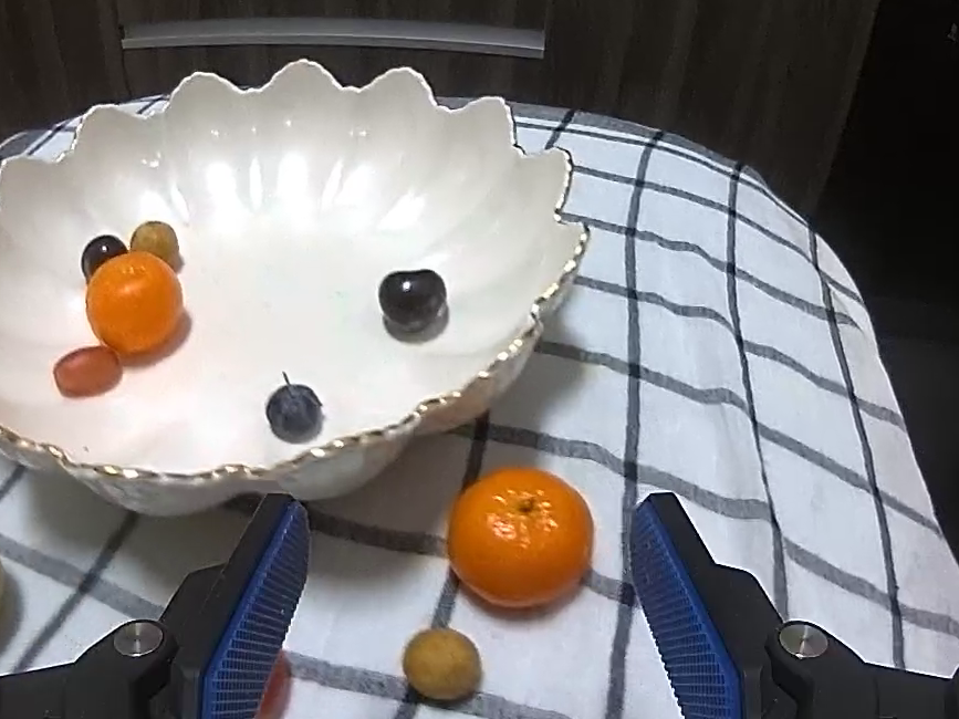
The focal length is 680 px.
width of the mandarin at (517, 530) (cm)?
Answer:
About 4.4 cm, judging by the image.
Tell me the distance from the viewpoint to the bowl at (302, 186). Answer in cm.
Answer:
Estimated at 36.7 cm.
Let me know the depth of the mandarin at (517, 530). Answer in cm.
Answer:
19.4 cm, roughly.
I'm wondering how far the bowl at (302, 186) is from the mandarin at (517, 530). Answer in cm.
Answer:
Roughly 24.5 cm.
